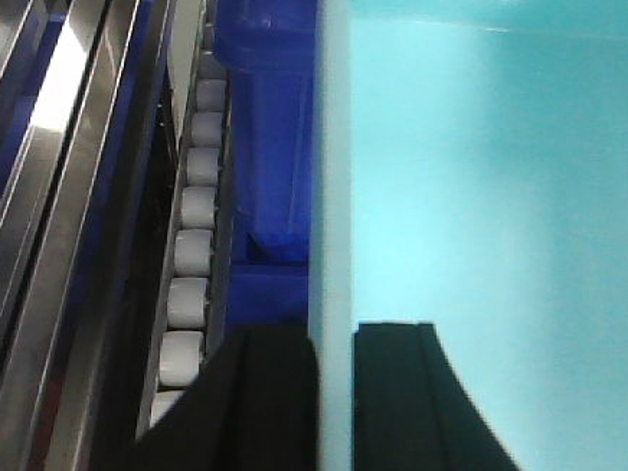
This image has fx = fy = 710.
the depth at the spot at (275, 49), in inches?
10.3 in.
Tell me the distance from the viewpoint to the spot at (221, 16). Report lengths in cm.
27.2 cm.
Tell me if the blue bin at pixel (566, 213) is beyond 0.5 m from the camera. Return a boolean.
False
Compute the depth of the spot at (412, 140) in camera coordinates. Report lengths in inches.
8.7 in.
